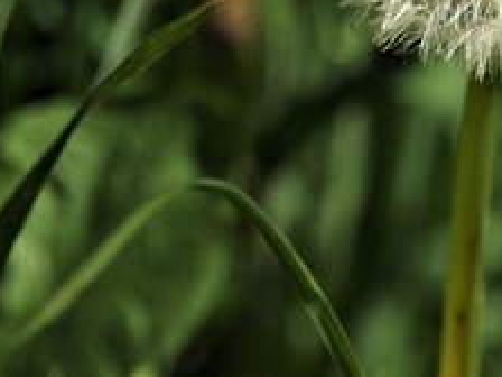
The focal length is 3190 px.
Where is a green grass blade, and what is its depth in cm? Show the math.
Position in the image: (95, 265)
Endpoints: (10, 346), (187, 187)
Span in pixels = sqrt((187 - 10)**2 + (346 - 187)**2) = 238 px
Physical span ~ 3.1 cm
Depth = focal length * physical span / span in pixels = 3190 * 3.1 / 238 = 41.6 cm
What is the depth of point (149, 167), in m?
0.513
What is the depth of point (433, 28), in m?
0.358
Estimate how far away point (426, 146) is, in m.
0.537
